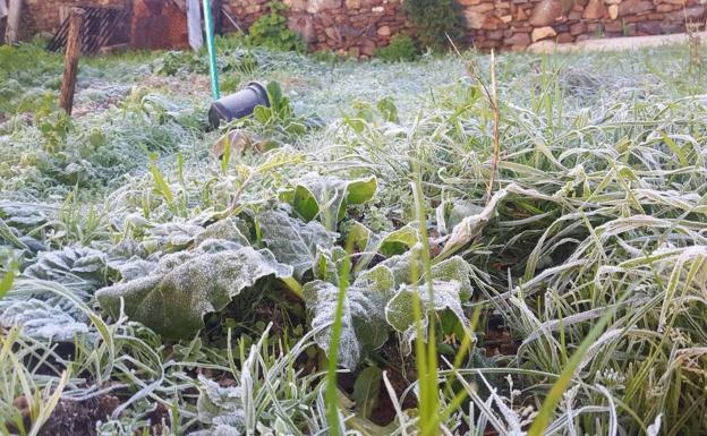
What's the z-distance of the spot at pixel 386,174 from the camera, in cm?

271.6 cm

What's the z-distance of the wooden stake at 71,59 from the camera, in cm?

471.4 cm

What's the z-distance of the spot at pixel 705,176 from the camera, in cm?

239.3 cm

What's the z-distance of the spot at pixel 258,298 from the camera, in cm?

206.1 cm

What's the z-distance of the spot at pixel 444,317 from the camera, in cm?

190.7 cm

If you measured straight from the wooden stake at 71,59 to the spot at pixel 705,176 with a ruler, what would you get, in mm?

3316 mm

